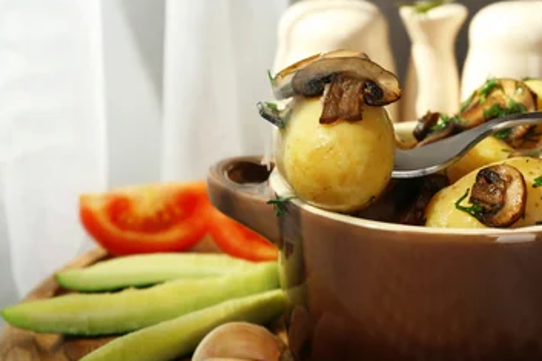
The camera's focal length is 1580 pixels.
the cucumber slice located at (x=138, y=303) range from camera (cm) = 58.7
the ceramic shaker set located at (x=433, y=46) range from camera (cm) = 70.4
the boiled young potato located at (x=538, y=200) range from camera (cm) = 50.1
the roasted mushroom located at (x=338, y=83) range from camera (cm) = 50.1
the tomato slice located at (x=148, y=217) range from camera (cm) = 67.7
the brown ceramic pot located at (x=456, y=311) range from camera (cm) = 49.5
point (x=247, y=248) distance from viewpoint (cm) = 66.1
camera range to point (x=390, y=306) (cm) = 50.3
